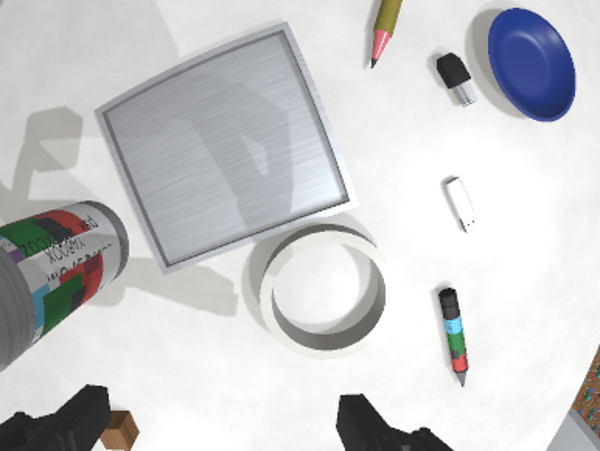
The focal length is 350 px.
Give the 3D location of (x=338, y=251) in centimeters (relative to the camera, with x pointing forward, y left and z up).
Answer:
(24.5, -2.6, -1.7)

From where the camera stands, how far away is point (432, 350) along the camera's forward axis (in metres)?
0.263

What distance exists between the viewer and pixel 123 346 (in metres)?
0.254

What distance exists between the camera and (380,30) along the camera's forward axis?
0.677 feet

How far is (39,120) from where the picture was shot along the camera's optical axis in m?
0.217

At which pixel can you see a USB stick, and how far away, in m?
[462,204], 0.233 m

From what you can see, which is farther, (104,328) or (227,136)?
(104,328)

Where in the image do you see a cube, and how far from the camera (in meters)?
(120,431), 0.242 meters

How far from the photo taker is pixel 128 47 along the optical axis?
8.34 inches

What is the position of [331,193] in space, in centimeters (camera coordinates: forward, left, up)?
(23.4, -2.1, 2.1)

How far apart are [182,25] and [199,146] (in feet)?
0.295

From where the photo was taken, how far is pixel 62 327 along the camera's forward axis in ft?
0.820

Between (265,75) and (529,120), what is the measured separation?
0.199 m

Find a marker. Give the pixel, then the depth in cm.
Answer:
(454, 332), 24.5 cm

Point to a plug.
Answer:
[456,78]

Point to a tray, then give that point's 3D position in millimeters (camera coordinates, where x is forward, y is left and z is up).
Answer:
[227, 150], at (226, 46, 50)

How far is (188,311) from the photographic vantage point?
25.0 centimetres

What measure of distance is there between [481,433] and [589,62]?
0.363m

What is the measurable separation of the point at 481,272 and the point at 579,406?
82.28 inches

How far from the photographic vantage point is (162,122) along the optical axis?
0.725 feet
